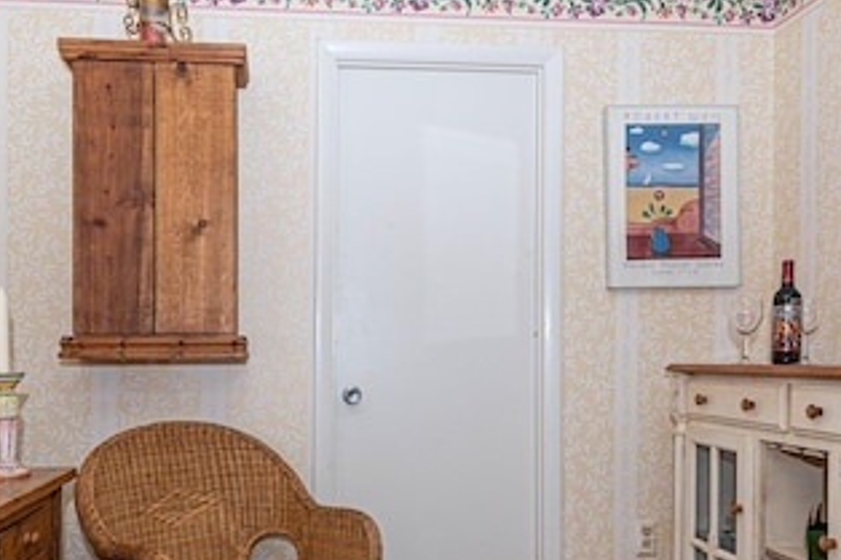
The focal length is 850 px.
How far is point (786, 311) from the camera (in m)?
2.57
